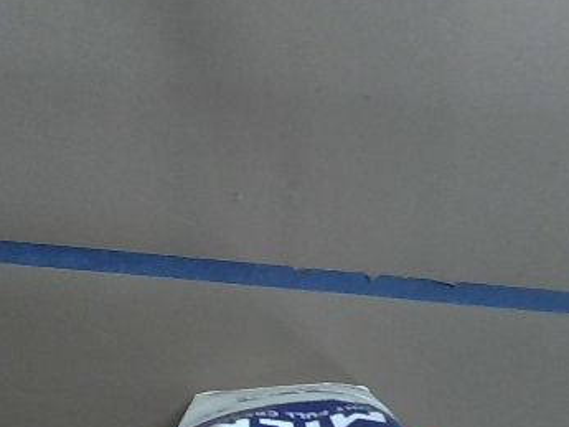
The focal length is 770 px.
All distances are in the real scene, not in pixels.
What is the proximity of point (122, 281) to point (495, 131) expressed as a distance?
0.17m

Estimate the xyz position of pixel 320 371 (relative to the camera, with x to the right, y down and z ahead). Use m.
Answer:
(0.015, 0.067, 0.323)

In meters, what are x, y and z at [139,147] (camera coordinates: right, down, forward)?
(-0.062, -0.028, 0.330)

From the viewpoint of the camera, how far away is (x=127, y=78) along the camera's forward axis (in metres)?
0.33

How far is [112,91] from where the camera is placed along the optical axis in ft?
1.09

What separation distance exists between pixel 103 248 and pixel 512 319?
0.18 meters

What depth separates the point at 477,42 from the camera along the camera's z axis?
339 mm

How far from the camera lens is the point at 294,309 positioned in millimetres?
325

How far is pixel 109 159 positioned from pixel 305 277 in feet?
0.32

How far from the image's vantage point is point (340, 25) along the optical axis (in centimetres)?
33.8

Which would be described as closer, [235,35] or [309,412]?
[309,412]

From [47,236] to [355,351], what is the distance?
14.0 cm

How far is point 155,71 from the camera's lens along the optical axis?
334 mm

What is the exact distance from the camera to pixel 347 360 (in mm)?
323

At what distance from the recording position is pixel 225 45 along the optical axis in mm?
336

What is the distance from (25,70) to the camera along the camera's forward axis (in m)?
0.33

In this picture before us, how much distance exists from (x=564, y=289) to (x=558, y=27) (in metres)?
0.11

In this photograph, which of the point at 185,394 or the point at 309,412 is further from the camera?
the point at 185,394

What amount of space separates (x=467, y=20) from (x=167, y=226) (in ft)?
0.51

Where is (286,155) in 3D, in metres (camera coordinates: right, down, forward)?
(0.001, -0.025, 0.332)
